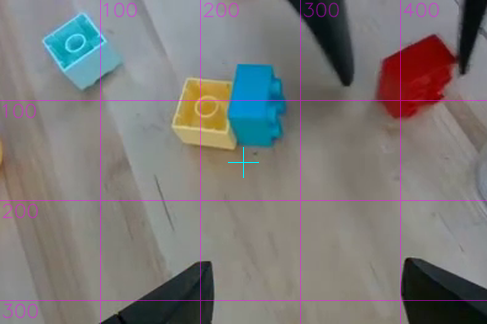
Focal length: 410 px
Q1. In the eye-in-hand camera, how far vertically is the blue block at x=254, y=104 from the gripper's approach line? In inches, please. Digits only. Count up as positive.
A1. +1.5

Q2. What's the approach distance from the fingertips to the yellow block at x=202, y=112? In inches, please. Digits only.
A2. 5.1

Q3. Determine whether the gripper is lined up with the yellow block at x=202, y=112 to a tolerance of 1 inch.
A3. No.

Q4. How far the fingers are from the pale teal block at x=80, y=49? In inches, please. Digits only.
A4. 8.6

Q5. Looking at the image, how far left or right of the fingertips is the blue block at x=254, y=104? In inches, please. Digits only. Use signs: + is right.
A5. -0.9

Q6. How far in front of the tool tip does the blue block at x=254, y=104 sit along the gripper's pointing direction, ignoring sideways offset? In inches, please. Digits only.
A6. 4.5

